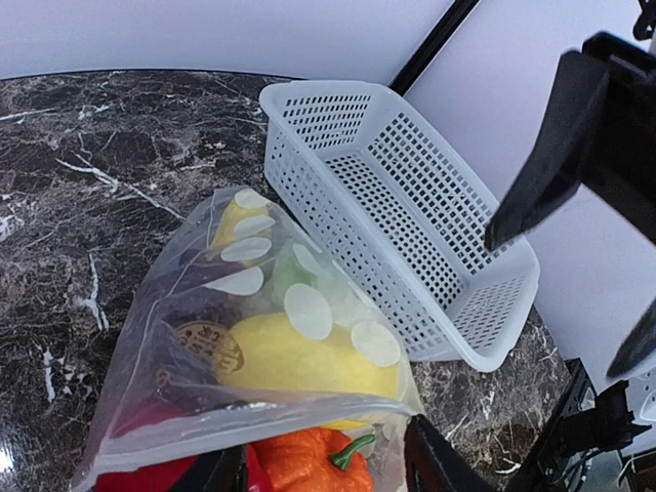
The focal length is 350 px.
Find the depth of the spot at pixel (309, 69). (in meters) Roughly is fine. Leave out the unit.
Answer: 0.61
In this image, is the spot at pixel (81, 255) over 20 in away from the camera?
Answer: no
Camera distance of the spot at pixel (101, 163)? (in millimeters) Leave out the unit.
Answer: 311
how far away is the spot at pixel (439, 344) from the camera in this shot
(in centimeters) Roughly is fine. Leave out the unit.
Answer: 29
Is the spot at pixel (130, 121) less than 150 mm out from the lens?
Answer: no
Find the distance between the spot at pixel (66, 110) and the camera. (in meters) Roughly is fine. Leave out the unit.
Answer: 0.32
